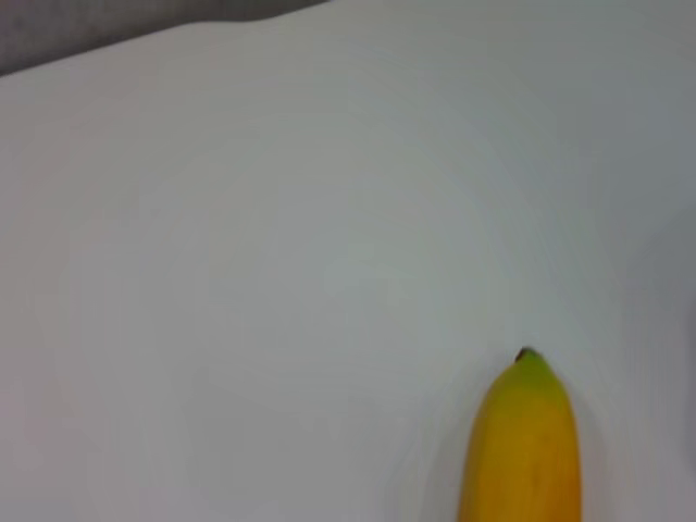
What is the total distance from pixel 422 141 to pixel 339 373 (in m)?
0.151

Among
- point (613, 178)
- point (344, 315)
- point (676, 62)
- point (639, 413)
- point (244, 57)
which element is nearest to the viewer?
point (639, 413)

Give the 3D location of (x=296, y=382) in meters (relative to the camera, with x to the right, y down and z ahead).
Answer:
(-0.018, 0.048, 0.267)

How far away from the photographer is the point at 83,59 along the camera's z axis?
449 mm

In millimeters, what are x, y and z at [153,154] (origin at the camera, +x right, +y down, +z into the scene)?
(-105, -61, 374)

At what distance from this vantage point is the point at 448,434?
0.810ft

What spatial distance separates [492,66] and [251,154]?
0.155m

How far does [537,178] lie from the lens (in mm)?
334

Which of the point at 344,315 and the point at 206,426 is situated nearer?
the point at 206,426

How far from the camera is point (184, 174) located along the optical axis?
0.360 m

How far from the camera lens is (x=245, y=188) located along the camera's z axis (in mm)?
348

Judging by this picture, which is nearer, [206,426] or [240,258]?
[206,426]

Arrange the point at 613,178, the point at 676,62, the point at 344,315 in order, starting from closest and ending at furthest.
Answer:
the point at 344,315, the point at 613,178, the point at 676,62

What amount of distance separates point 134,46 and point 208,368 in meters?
0.276

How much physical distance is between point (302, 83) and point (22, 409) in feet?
0.793

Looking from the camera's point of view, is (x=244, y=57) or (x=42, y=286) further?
(x=244, y=57)

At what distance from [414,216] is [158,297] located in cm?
12.7

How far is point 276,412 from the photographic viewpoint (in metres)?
0.259

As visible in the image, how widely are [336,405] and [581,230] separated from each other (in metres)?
0.142

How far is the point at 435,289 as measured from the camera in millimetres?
292

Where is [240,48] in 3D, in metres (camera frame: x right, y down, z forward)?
(-0.066, -0.143, 0.440)

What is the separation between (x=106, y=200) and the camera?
13.85 inches

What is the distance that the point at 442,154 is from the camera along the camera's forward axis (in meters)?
0.352
